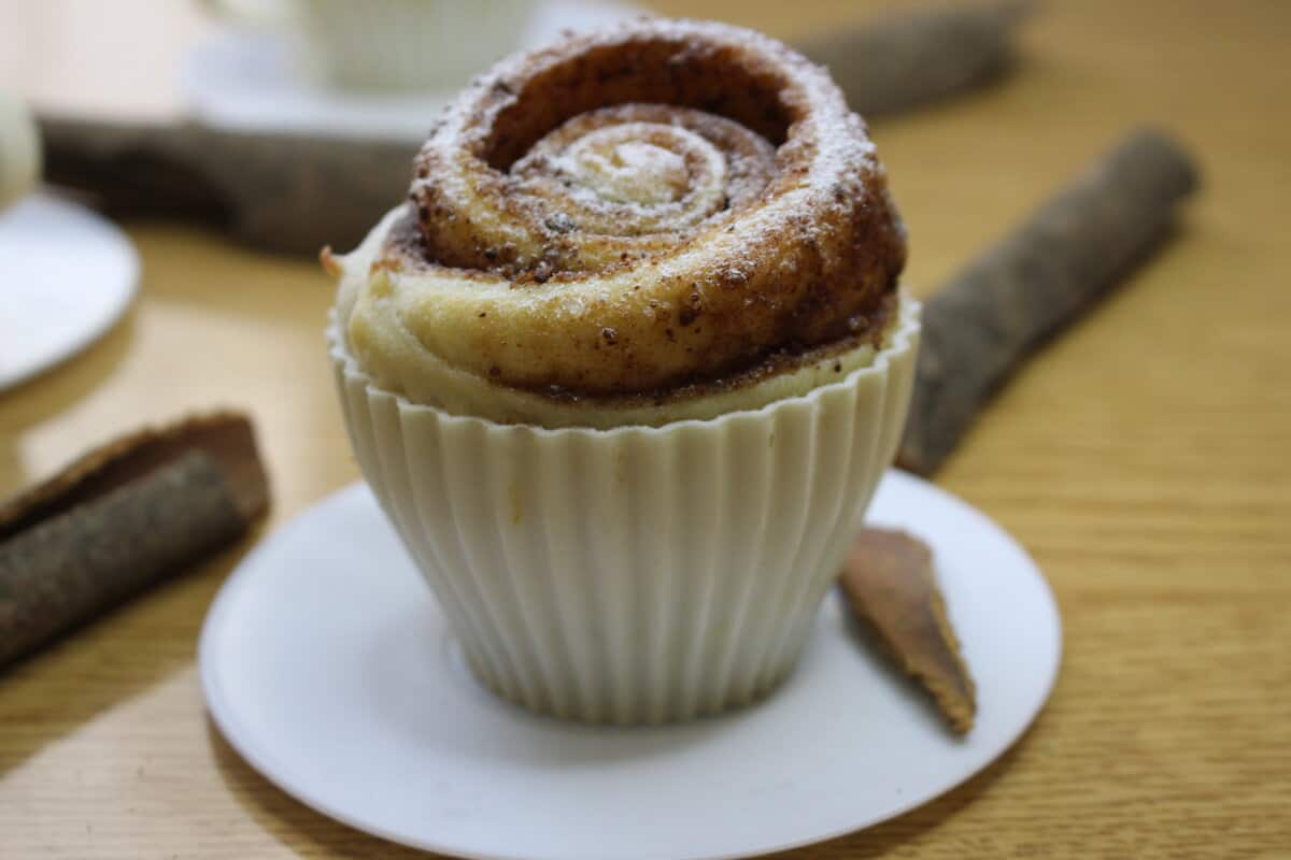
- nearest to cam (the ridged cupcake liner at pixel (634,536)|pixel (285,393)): the ridged cupcake liner at pixel (634,536)
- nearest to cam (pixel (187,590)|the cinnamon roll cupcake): the cinnamon roll cupcake
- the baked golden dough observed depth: 10.3 inches
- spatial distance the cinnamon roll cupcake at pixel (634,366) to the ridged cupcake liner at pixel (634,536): 0.8 inches
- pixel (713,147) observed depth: 10.9 inches
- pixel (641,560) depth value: 10.4 inches
